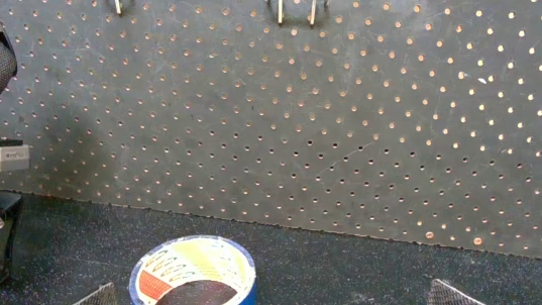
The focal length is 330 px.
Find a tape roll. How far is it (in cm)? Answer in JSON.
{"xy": [193, 276], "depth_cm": 29.9}
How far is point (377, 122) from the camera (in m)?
0.318
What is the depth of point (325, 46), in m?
0.297
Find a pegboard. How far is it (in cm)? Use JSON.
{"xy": [391, 122], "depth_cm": 31.6}
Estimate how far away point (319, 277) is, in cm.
31.8
